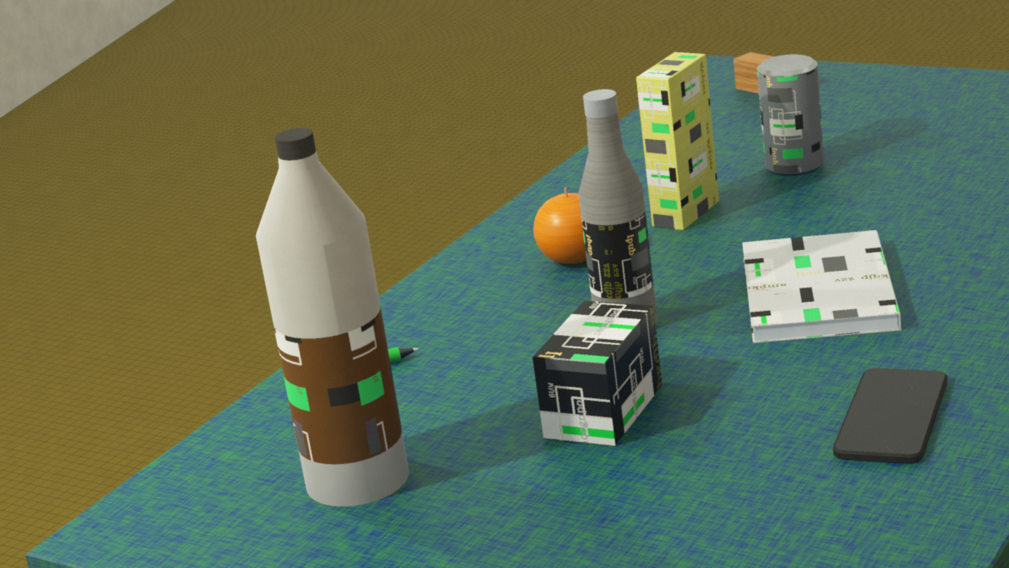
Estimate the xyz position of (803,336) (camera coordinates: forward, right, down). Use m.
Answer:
(1.748, 0.274, 0.049)

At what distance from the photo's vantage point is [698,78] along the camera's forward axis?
6.572ft

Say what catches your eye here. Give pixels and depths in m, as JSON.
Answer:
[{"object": "bottle", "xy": [613, 211], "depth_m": 1.748}, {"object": "phone", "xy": [891, 416], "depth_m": 1.577}]

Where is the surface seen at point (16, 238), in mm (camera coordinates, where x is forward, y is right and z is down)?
(4167, -1065, -100)

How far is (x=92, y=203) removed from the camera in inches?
169.61

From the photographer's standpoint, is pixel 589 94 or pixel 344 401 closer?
pixel 344 401

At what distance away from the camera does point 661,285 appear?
1.896 metres

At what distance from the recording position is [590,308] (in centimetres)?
167.9

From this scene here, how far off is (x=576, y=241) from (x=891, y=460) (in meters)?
0.509

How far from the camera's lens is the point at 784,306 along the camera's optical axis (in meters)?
1.774

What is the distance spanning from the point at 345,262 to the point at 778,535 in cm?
39.5

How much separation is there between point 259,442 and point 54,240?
2549mm

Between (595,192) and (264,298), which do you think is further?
(264,298)

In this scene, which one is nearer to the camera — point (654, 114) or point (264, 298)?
point (654, 114)

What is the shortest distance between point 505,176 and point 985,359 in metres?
2.505

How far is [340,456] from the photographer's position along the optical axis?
1556 millimetres

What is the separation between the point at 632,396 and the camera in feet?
5.367

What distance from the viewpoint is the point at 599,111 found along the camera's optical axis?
5.658 ft
